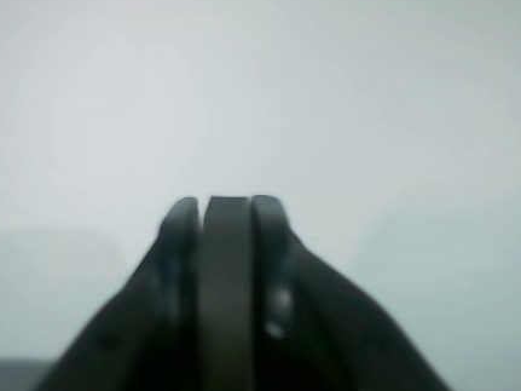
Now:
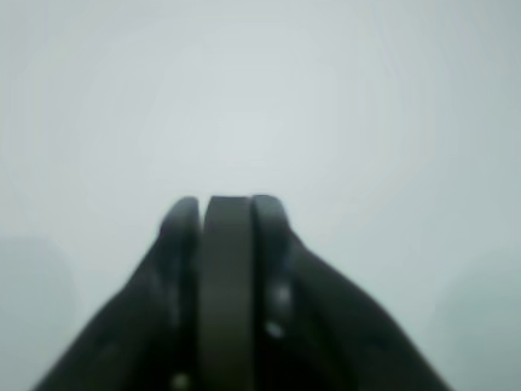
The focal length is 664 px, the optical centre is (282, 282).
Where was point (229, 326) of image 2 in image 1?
moved
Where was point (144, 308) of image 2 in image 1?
on the gripper
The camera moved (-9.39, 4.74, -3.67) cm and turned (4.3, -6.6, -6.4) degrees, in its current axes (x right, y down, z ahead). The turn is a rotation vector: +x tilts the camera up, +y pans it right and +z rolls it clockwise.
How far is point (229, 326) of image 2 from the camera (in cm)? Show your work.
In image 1: it moved, so can't triangulate
Estimated depth ≈ 9.1 cm
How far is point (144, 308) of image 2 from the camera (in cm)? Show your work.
In image 1: it moves with the camera, so can't triangulate
Estimated depth ≈ 8.7 cm
